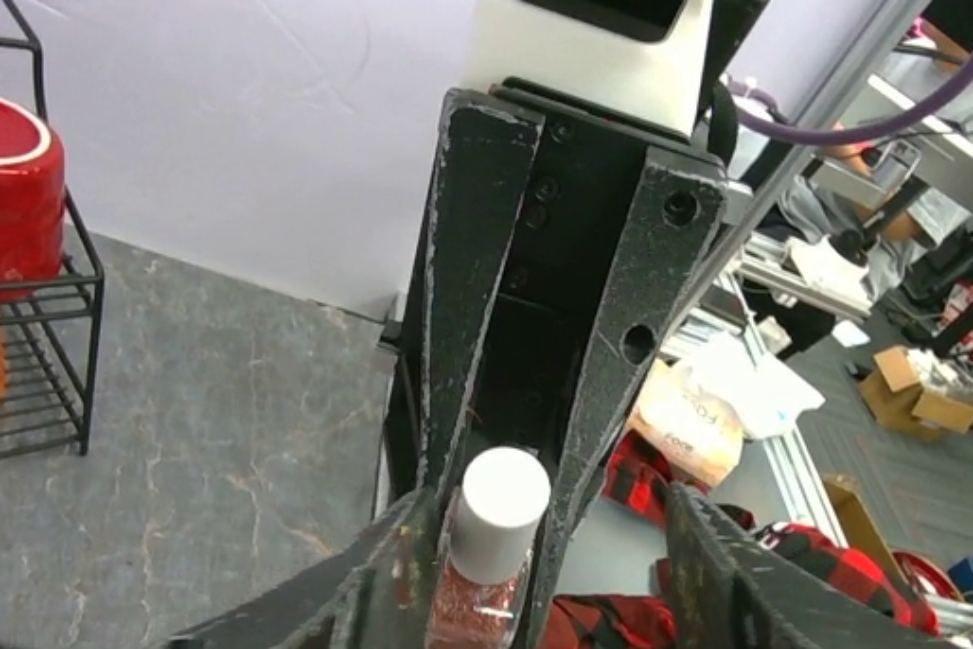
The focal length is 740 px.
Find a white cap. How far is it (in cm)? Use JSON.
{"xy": [504, 489], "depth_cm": 12.9}
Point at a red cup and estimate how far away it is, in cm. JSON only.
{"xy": [4, 157], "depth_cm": 38.6}
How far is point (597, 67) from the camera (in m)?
0.177
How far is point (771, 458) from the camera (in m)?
0.975
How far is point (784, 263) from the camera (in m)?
1.445
